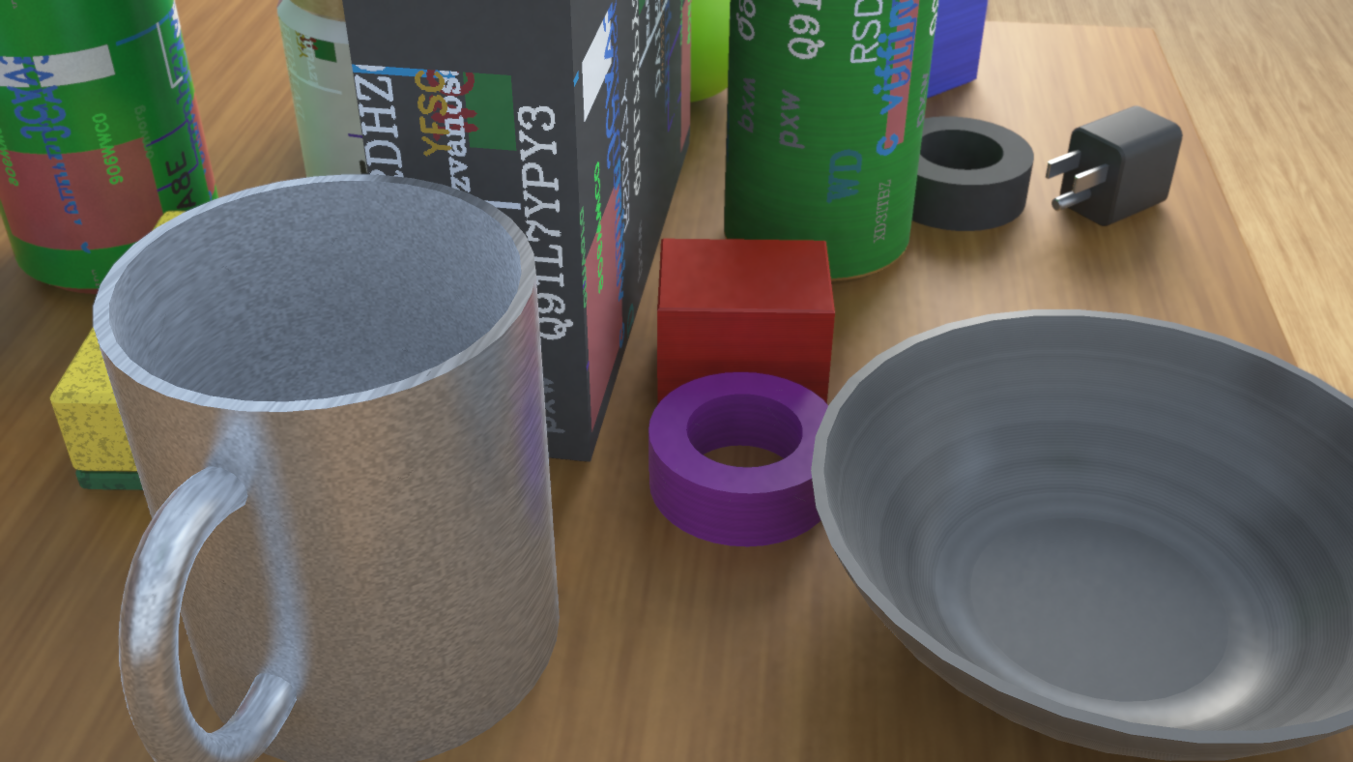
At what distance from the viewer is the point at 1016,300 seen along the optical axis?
0.464 m

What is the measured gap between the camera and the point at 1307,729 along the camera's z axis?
26.8 centimetres

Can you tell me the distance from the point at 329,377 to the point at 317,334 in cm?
1.4

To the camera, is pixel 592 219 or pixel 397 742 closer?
pixel 397 742

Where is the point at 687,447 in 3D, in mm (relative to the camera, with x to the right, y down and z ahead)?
(3, 18, 372)

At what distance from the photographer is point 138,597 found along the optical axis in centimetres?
24.1

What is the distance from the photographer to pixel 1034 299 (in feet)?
1.525

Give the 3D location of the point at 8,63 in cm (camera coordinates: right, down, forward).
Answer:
(-19.8, -9.4, 40.9)

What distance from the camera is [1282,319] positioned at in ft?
6.222

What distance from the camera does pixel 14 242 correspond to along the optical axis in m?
0.458

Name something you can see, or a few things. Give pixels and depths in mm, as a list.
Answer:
- bowl (1105,528): 369 mm

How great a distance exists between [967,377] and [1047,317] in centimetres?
2.8

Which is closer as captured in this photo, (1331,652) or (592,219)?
(1331,652)

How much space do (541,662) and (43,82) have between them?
23.6cm

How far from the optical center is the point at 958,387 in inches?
14.89

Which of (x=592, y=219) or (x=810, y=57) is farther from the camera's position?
(x=810, y=57)

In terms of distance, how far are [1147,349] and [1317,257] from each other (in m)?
1.843

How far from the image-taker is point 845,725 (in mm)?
322
